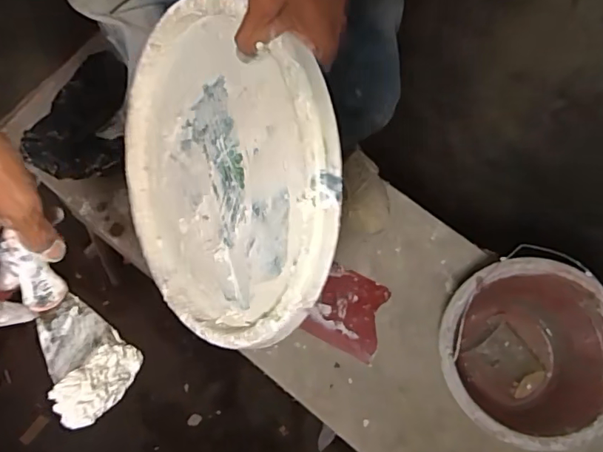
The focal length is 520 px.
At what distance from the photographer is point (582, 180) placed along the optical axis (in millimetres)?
1309

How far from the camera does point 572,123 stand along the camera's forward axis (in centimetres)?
117.6

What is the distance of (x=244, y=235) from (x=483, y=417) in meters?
0.447

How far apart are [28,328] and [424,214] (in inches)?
90.54

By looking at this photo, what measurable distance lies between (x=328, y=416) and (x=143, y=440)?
5.223 ft

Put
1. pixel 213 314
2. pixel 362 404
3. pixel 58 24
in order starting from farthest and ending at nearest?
pixel 58 24
pixel 362 404
pixel 213 314

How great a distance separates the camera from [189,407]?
2.177 metres

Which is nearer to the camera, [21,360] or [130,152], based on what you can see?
[130,152]

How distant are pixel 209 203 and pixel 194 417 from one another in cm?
191.2

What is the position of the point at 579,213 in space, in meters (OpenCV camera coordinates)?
(0.734, -0.030, 1.384)

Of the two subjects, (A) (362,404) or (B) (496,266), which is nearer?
(B) (496,266)

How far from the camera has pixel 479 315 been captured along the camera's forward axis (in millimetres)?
876

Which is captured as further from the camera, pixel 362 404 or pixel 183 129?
pixel 362 404

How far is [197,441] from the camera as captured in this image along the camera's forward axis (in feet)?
6.981

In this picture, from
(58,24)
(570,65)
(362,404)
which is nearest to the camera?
(362,404)

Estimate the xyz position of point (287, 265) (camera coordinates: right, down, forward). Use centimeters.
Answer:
(-1.1, 3.1, 40.0)

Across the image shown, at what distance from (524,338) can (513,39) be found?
581 millimetres

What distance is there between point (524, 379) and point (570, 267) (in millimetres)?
190

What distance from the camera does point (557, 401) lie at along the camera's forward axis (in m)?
0.801

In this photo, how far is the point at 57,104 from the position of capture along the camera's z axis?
0.934 m

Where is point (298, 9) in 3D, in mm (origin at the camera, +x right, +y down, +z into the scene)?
(-2, -139, 345)

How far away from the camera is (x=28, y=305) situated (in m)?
0.374

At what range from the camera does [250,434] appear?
2.122 m
